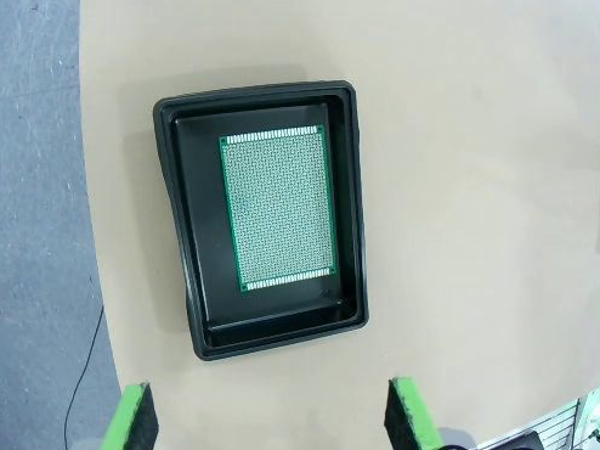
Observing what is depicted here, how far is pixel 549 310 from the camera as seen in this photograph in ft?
1.506

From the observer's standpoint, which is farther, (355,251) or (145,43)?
(355,251)

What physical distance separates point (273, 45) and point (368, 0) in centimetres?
9.1

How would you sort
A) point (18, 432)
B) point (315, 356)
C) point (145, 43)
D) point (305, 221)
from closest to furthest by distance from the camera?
point (145, 43) < point (305, 221) < point (315, 356) < point (18, 432)

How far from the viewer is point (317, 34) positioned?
1.036 ft

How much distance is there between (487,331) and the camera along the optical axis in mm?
431

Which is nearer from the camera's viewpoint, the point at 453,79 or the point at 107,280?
the point at 107,280

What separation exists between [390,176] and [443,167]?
0.182ft

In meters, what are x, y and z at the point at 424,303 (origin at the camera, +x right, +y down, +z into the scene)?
(0.117, 0.072, 0.395)

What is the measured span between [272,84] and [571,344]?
49.9 cm

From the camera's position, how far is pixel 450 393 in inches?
17.05

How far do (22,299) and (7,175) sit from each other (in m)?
0.361

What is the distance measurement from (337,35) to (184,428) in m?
0.353

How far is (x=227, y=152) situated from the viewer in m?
0.310

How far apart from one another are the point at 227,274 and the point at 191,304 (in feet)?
0.141

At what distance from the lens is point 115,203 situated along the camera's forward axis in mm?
296

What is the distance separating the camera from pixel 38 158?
1015mm

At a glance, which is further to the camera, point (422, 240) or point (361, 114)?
point (422, 240)

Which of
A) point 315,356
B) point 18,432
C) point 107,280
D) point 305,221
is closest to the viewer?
point 107,280

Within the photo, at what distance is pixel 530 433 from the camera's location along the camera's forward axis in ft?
2.353

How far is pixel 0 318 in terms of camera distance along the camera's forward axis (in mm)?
1061

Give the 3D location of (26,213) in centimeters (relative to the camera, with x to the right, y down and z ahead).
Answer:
(-74.4, -4.2, 103.3)

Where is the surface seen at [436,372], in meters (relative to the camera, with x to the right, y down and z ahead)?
(0.143, 0.150, 0.419)
